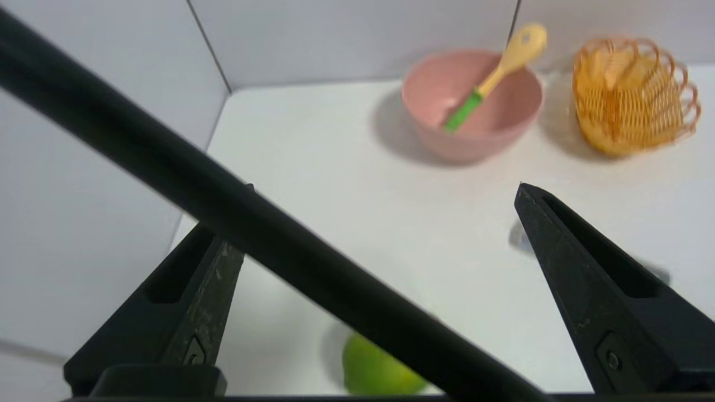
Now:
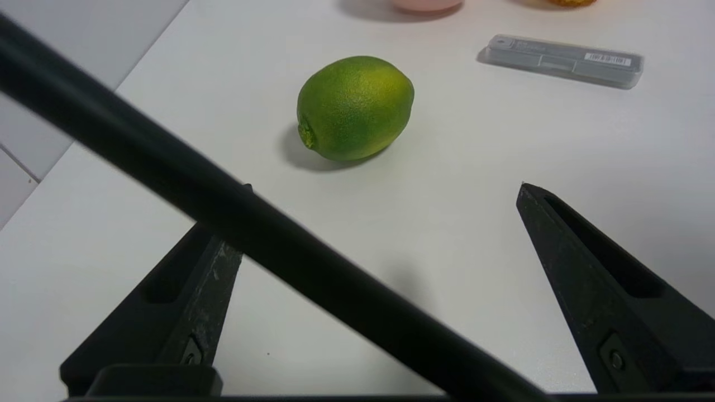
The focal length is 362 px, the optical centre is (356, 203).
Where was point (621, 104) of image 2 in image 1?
hidden
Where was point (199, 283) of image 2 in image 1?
on the gripper
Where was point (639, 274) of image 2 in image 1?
on the gripper
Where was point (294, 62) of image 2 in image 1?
[331, 226]
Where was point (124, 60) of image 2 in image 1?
[175, 212]
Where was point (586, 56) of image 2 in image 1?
hidden
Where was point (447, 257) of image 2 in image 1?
out of view
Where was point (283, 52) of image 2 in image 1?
[321, 207]
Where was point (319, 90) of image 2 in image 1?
[363, 373]
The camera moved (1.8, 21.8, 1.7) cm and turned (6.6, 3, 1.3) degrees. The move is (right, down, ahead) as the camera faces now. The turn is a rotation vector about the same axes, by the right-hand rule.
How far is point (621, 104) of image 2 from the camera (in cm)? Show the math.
Same point in image 1: hidden, so can't triangulate
Depth by eye ≈ 28.1 cm
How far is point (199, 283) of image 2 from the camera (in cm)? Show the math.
Same point in image 1: it moves with the camera, so can't triangulate
Depth by eye ≈ 7.8 cm
